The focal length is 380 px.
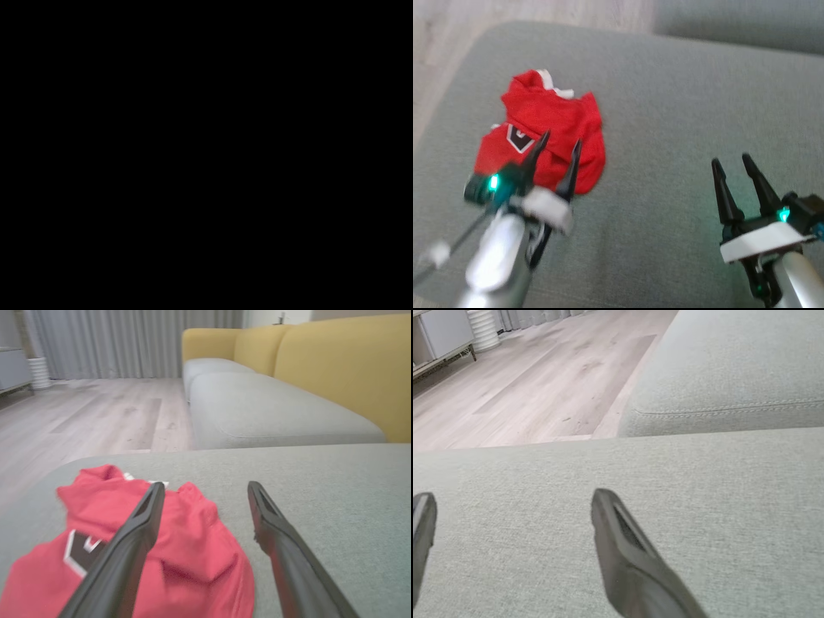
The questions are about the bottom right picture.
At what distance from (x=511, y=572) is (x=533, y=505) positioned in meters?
0.077

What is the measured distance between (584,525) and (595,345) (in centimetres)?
230.5

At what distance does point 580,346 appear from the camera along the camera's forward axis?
250.2 cm

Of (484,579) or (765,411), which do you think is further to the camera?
(765,411)

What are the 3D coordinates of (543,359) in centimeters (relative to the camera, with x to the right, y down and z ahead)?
(-46.5, -66.9, 243.1)

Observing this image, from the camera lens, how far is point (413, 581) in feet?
0.251

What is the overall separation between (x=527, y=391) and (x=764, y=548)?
1.799 metres

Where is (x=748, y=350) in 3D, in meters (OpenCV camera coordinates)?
(0.171, -0.155, 0.597)

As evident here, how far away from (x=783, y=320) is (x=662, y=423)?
0.272 m

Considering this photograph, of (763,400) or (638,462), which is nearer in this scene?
(638,462)

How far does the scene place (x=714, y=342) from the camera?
666mm

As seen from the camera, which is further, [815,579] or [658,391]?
[658,391]

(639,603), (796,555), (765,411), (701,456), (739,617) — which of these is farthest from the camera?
(765,411)

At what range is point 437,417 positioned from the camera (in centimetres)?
186.1

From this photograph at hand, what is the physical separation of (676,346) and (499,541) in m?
0.551

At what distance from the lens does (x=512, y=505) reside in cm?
31.3

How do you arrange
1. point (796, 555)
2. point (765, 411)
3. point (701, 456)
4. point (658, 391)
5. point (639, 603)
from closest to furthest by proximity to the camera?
1. point (639, 603)
2. point (796, 555)
3. point (701, 456)
4. point (765, 411)
5. point (658, 391)

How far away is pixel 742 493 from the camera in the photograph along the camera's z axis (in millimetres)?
282

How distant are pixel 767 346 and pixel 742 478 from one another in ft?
1.177

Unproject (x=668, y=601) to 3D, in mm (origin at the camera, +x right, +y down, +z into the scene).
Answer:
(9, 26, 77)

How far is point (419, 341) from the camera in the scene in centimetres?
244.0

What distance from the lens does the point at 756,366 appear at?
1.829 ft

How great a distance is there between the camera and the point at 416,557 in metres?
0.079
